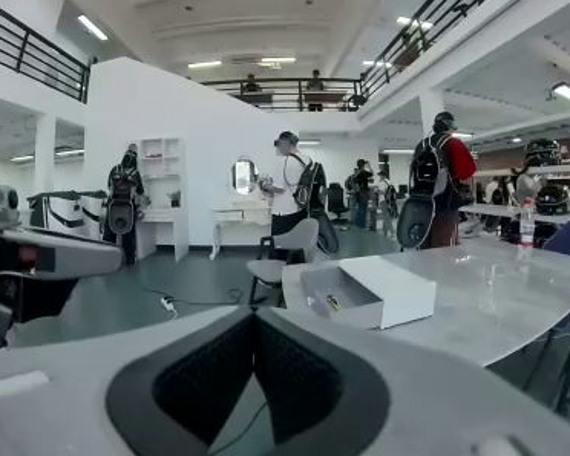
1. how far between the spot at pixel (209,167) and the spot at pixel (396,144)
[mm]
4661 millimetres.
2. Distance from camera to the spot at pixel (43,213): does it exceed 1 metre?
Yes.
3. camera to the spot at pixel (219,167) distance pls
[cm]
345.5 centimetres.
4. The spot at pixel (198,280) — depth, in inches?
100.5 inches.
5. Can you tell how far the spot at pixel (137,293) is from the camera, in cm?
219.1 centimetres.
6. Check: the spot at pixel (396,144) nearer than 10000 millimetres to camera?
Yes.
